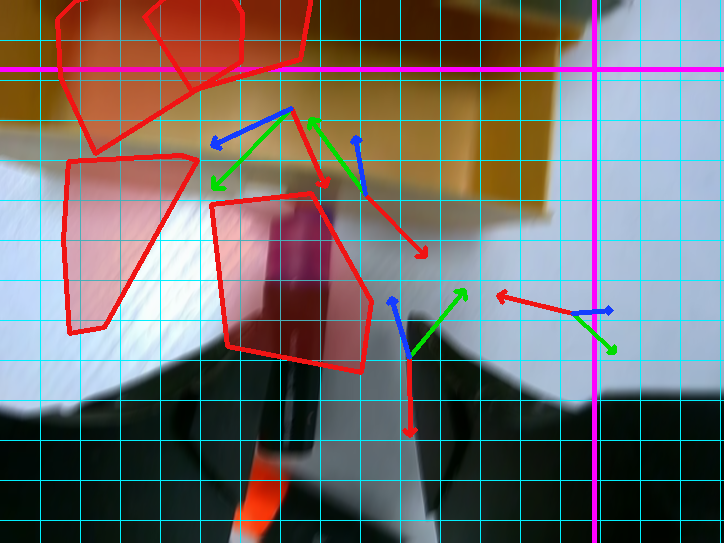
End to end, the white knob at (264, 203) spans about 20 millimeters.
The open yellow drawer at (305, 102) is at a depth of 193 millimeters.
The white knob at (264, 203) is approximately 11 millimeters in width.
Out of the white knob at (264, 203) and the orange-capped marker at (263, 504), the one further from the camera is the orange-capped marker.
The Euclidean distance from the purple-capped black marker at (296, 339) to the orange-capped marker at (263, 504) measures 68 millimeters.
